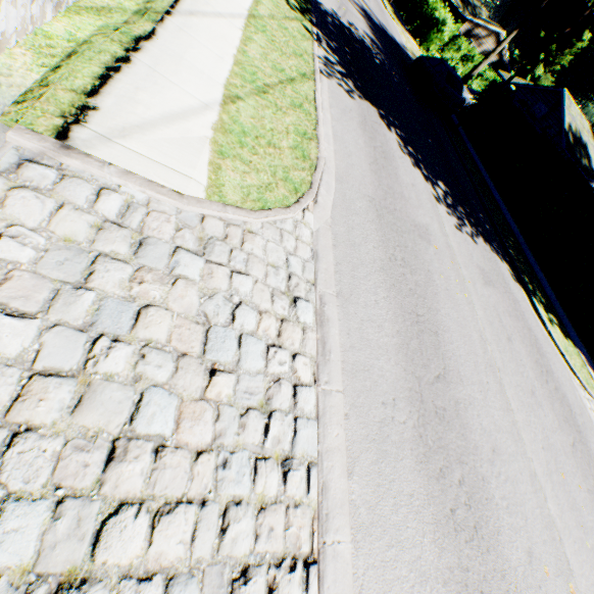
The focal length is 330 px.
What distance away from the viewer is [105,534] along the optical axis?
1963 millimetres

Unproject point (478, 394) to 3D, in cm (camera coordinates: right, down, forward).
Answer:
(309, 166, 559)

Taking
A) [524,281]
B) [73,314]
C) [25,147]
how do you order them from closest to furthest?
[73,314] → [25,147] → [524,281]

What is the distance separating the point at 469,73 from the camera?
40781 mm

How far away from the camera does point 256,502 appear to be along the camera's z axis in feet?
8.47

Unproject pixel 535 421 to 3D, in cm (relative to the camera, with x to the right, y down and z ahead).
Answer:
(469, 244, 644)

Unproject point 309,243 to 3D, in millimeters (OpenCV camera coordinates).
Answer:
(184, -777, 4704)

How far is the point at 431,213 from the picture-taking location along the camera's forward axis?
8.78 meters

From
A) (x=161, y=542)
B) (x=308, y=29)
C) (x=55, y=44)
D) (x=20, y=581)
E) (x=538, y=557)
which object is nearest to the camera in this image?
(x=20, y=581)

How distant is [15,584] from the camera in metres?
1.69

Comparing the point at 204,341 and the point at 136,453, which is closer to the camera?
the point at 136,453

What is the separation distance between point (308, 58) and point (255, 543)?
10111 millimetres

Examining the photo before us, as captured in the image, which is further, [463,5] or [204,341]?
[463,5]

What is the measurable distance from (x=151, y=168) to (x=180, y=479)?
2.99m

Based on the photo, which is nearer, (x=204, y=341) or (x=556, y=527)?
(x=204, y=341)

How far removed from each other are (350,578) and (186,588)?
4.71 ft

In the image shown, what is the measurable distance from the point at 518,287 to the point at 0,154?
12.6 m

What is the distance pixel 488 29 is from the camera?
45.0 meters

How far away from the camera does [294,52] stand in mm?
8038

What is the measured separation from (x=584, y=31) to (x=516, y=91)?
41801 millimetres

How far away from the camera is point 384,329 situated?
189 inches

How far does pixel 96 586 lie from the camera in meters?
1.84

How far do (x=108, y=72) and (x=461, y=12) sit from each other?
5842cm
